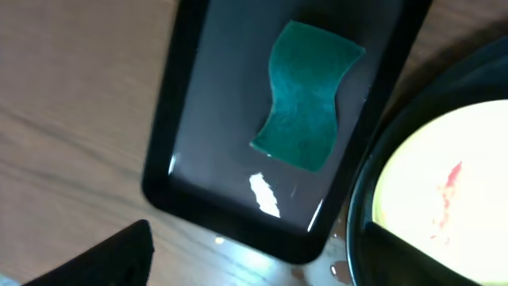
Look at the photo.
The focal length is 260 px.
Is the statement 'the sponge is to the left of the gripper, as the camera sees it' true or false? false
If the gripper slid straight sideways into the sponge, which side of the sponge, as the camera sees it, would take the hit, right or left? left
